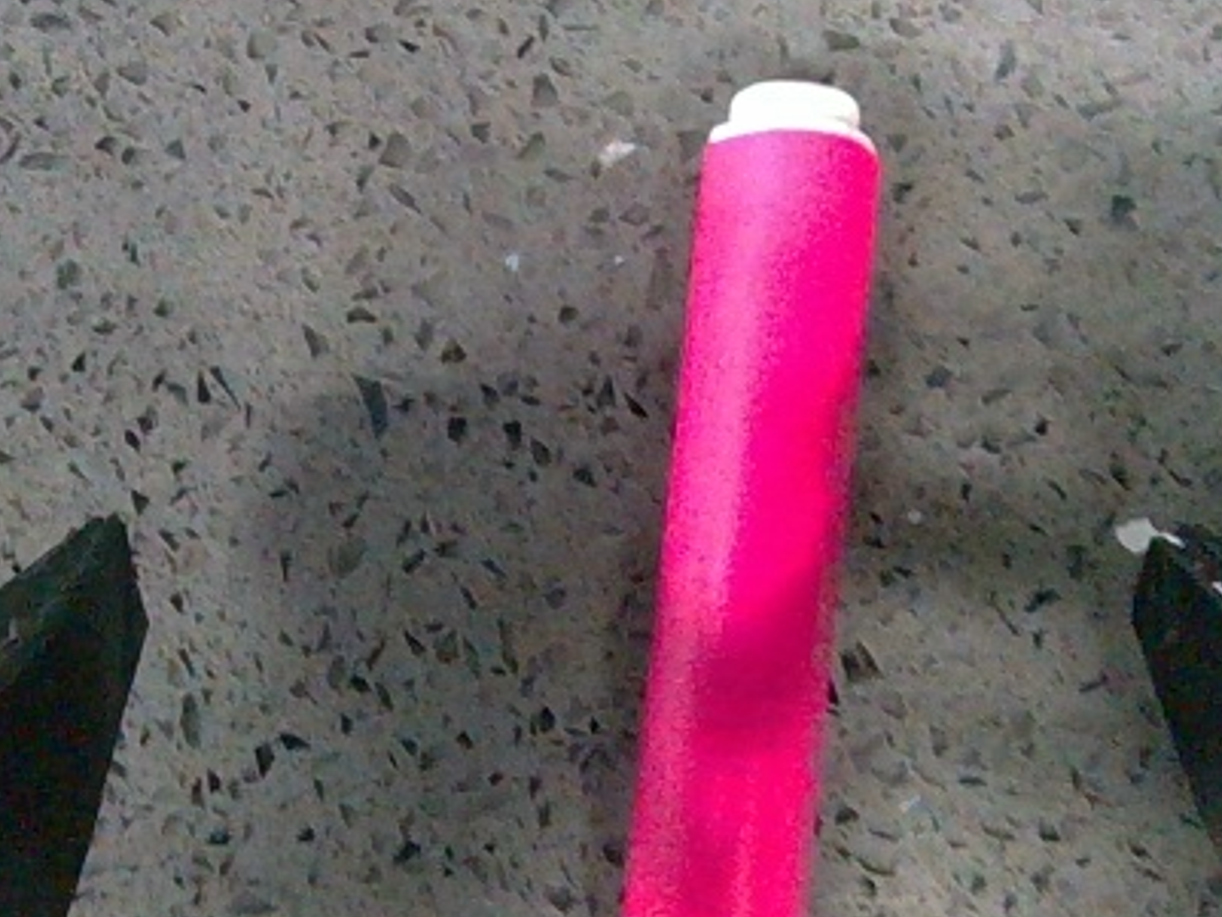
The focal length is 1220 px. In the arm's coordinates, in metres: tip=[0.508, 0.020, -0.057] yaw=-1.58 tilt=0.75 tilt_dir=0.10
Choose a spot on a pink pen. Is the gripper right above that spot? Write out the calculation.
Pink pen: at (784, 217)
Going straight down, the gripper lands at: (616, 558)
Gap right in the image ~ 0.014 m
Gap up in the image ~ 0.028 m
Image right, in the arm's axes = (cos(yaw), sin(yaw)) = (cos(-1.58), sin(-1.58)) = (-0.009, -1.000)
Image up, in the arm's axes = (-sin(yaw), cos(yaw)) = (1.000, -0.009)
Move = gap right * image right + gap up * image up = 0.014 * (-0.009, -1.000) + 0.028 * (1.000, -0.009) = (0.028, -0.014) m
New position = tip + move = (0.508, 0.020) + (0.028, -0.014) = (0.536, 0.006) m
Length of the move = sqrt(0.028**2 + (-0.014)**2) = 0.031 m
Lined up (within 0.02 m)? 0.031 >= 0.02, so no
